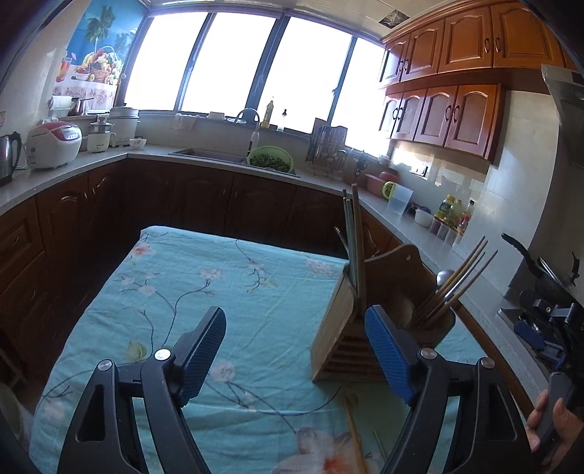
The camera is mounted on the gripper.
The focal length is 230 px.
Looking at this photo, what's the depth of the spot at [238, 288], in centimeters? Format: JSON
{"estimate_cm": 37.1}
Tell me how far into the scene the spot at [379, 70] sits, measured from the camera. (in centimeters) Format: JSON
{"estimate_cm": 138.4}
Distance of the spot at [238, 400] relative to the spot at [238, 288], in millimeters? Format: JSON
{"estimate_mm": 199}
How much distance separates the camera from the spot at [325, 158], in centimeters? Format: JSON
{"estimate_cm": 150.5}
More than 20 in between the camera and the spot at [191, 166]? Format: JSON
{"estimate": true}
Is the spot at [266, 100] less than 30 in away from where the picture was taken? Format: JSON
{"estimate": false}
